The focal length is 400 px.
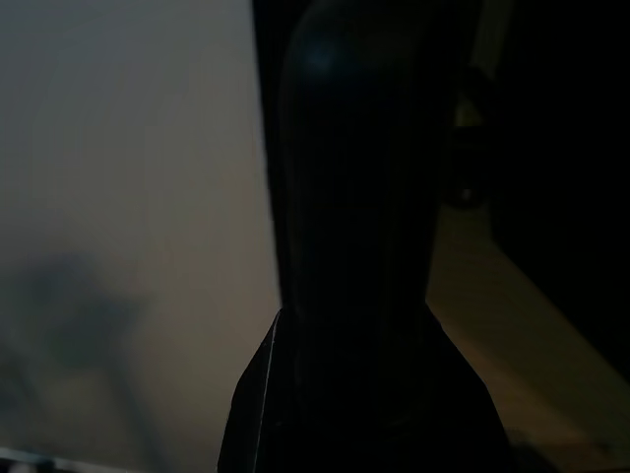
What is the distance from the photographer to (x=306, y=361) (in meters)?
0.056

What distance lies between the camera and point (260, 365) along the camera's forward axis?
7.3 cm

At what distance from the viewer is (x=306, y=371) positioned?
57 millimetres

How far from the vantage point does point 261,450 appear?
0.195 feet

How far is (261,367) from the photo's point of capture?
7.2 centimetres
